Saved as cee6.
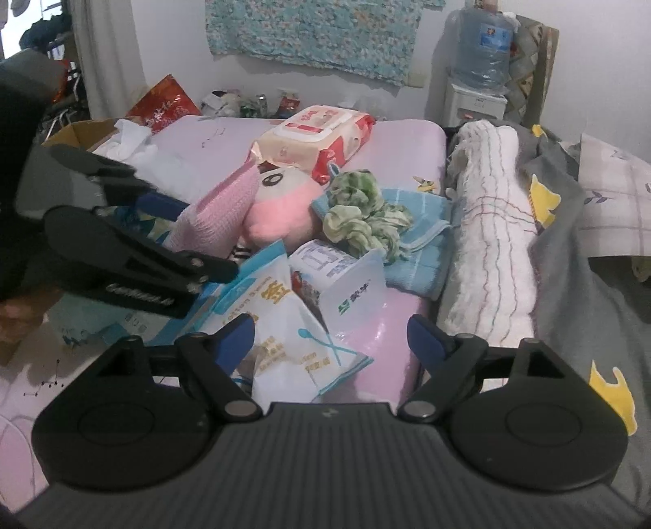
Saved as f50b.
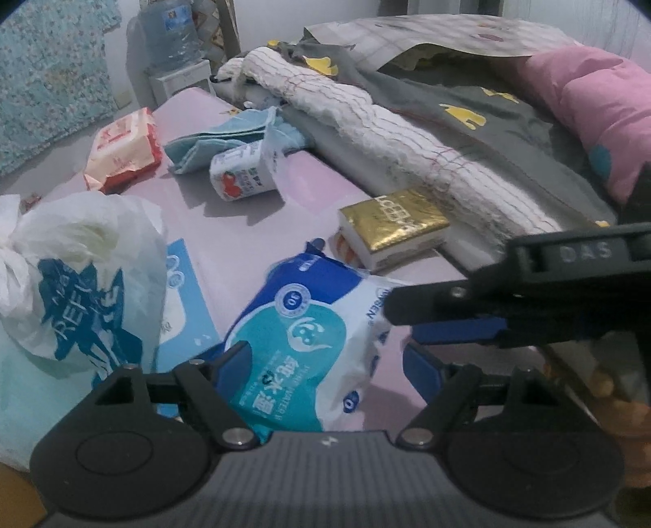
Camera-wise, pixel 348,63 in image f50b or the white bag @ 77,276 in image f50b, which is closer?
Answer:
The white bag @ 77,276 in image f50b is closest.
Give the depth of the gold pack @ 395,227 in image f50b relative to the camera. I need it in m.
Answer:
Close to 0.227 m.
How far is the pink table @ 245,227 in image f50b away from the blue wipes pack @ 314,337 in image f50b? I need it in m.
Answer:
Somewhere around 0.162 m.
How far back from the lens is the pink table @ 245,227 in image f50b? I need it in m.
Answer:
About 0.278 m.
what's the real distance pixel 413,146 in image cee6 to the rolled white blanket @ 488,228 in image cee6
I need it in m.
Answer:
About 0.250 m.
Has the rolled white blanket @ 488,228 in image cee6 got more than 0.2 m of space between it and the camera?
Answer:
yes
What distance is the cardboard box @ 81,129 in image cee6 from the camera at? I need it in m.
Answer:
Around 0.420 m.
